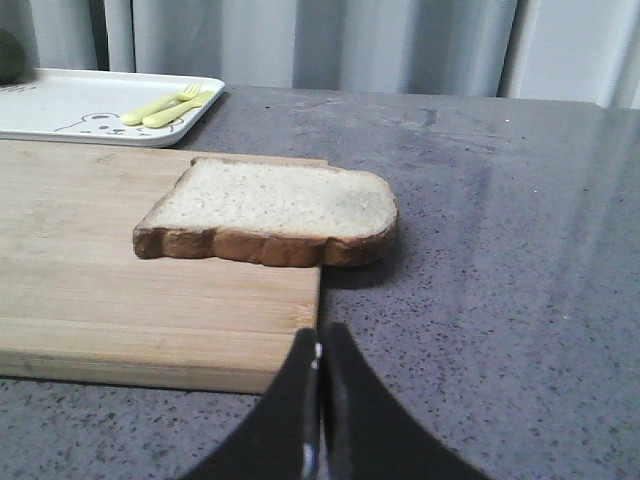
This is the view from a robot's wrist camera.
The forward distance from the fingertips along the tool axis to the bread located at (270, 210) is 16.7 centimetres.
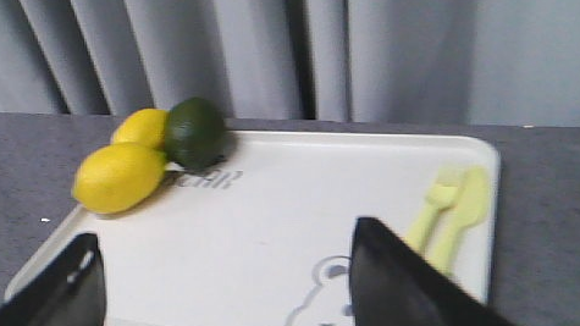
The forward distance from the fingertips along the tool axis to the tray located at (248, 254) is 32.9 centimetres.
